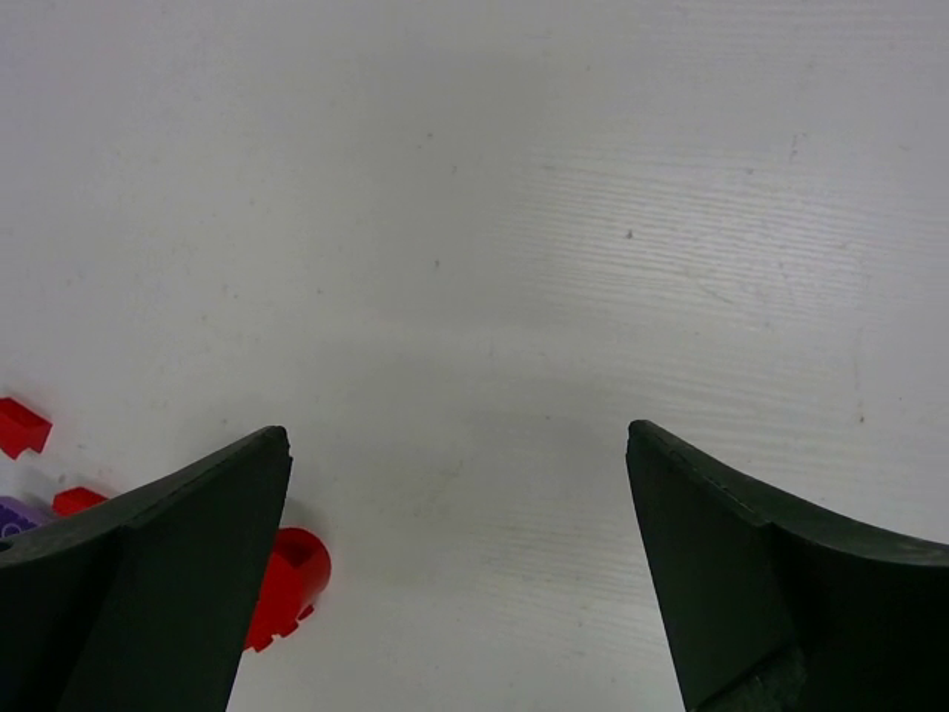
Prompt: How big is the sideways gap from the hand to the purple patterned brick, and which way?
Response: Left by 0.231 meters

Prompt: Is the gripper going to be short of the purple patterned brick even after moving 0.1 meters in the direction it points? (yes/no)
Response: No

